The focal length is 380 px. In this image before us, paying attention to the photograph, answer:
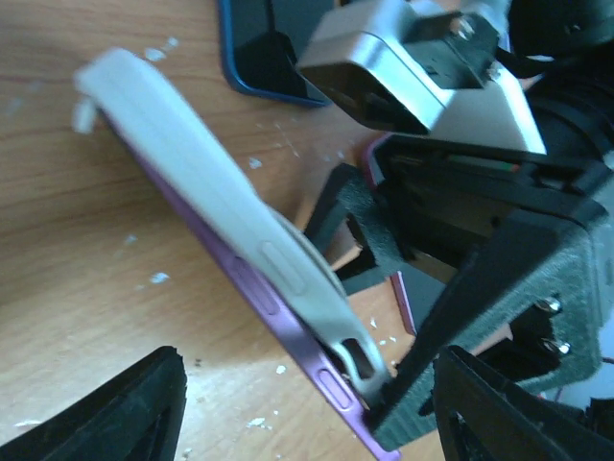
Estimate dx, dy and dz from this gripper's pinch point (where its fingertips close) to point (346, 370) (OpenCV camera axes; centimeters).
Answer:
(1.1, 0.4, 0.9)

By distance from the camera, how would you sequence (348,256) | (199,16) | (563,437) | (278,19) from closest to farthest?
(563,437) < (199,16) < (278,19) < (348,256)

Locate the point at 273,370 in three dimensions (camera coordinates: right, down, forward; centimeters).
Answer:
(-1.5, 6.8, 18.3)

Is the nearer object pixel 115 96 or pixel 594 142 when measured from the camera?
pixel 115 96

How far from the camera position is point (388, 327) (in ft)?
0.843

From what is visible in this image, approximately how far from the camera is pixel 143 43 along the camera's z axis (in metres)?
0.139

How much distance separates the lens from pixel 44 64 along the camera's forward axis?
0.116m

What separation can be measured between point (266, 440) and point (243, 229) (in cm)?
14.1

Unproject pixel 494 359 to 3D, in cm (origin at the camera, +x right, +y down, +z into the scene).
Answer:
(6.4, 4.3, 12.5)

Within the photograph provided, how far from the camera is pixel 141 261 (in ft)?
0.452

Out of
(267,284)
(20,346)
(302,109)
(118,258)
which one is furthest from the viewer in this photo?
(302,109)

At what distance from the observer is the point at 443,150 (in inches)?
5.97

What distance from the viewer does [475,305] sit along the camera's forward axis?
10.2 cm

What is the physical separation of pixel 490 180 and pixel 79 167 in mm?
137

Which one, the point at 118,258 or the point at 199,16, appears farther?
the point at 199,16

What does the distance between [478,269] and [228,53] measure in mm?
128

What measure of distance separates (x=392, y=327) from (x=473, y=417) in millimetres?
194

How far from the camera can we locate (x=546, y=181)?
0.114 metres

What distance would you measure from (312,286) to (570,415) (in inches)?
17.40

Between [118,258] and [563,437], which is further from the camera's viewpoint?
[118,258]

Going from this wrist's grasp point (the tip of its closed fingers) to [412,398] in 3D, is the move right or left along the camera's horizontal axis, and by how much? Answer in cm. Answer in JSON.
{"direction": "right", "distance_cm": 2.9}

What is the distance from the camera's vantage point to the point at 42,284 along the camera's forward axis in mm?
116

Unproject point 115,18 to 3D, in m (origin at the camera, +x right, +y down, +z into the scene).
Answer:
(-0.067, -0.075, 0.131)

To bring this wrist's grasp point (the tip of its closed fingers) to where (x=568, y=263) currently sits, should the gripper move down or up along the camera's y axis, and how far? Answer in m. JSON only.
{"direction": "up", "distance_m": 0.027}

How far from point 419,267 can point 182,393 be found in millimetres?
139

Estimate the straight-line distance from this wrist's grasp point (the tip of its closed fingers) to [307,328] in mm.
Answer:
10

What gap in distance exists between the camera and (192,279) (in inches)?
6.01
